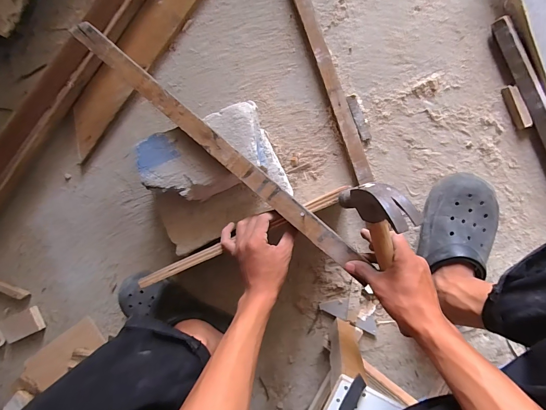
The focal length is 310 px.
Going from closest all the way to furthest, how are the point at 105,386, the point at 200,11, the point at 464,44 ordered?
the point at 105,386 → the point at 464,44 → the point at 200,11

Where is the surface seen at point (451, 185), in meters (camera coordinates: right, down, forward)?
(0.305, -0.032, 0.521)

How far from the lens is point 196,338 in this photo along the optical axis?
53.8 centimetres

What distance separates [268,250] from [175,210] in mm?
237

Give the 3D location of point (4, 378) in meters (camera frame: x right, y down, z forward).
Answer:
(-0.651, 0.420, 0.740)

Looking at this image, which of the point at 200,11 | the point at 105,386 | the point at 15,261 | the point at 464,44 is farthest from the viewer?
the point at 15,261

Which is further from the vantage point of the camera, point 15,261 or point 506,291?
point 15,261

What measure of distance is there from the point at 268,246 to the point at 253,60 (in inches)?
15.29

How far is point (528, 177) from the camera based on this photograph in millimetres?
552

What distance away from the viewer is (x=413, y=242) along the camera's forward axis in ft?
1.934

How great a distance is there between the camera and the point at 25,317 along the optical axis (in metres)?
0.711

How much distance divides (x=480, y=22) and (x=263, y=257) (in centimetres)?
56.6

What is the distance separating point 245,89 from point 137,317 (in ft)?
1.525

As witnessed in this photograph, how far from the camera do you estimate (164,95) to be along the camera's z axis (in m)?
0.469

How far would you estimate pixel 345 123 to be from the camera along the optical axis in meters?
0.569

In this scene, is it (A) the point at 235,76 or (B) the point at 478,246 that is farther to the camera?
(A) the point at 235,76

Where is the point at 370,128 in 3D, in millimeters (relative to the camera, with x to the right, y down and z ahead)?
(188, -148, 589)

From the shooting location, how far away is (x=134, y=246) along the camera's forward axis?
676 mm

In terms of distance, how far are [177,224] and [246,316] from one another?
0.873 feet

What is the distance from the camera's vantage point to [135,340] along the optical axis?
462mm

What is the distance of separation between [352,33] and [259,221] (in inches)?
16.11

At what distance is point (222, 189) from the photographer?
1.704 feet

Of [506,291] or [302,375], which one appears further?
[302,375]
